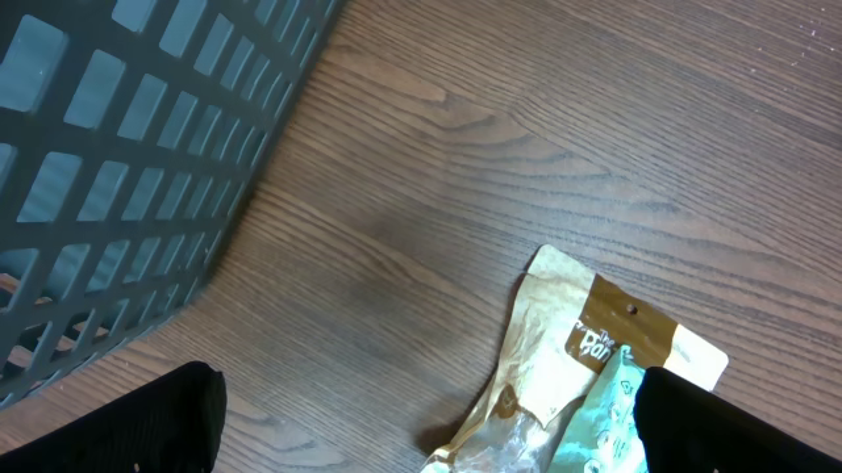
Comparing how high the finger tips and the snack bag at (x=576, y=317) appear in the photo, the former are lower.
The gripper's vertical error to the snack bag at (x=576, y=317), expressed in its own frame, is 10.3 centimeters down.
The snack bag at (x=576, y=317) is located 22.2 centimeters from the end effector's fingertips.
